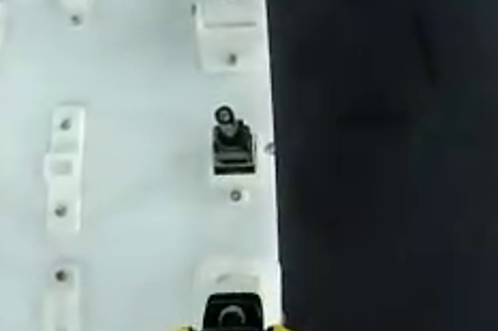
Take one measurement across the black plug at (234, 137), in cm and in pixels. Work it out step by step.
Real size ≈ 2.5 cm
Edges: (234, 112), (234, 174)
Size in the image = 174 - 112 = 62 px
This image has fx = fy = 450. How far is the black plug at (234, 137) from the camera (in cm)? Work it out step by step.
Distance = focal length · real size / size in the image = 450 · 2.5 / 62 = 18.1 cm
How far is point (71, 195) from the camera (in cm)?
19.2
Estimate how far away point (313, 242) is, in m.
0.20
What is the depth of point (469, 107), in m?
0.21
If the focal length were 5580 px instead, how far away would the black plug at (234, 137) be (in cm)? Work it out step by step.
Distance = focal length · real size / size in the image = 5580 · 2.5 / 62 = 225.0 cm
